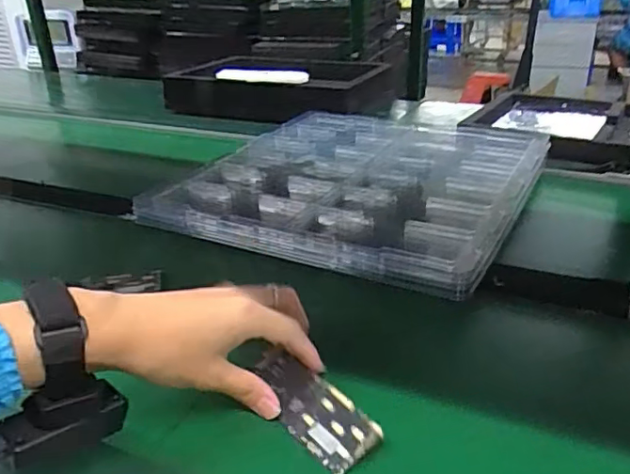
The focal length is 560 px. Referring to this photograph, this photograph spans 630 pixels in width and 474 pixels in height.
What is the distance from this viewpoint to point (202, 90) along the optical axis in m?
1.156

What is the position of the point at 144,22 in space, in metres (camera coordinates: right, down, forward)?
(-0.451, -0.568, 1.517)

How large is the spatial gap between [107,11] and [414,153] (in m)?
1.152

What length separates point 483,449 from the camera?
36.6cm

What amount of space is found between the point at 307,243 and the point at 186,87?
716mm

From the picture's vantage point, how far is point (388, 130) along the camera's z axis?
2.876 feet

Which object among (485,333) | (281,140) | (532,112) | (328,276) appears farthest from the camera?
(532,112)

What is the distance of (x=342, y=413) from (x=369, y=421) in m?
0.023

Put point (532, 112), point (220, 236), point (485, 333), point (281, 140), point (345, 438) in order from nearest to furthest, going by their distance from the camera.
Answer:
point (345, 438), point (485, 333), point (220, 236), point (281, 140), point (532, 112)

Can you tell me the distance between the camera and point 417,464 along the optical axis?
357 mm

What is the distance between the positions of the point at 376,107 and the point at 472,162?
1.224 ft

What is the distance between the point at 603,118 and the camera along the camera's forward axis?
944 millimetres

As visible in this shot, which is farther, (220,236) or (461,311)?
(220,236)

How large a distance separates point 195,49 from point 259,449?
1269 millimetres

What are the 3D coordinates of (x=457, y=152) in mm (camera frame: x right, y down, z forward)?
(204, -120, 800)

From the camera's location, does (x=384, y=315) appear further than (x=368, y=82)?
No

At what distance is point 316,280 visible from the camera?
582 mm

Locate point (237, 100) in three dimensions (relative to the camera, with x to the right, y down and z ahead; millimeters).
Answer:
(-154, -273, 1134)

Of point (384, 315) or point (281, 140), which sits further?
point (281, 140)

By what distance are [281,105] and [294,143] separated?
264 millimetres

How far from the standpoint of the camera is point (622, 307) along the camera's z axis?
490mm

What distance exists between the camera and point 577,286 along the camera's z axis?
517 mm

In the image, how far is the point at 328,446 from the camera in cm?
37.4
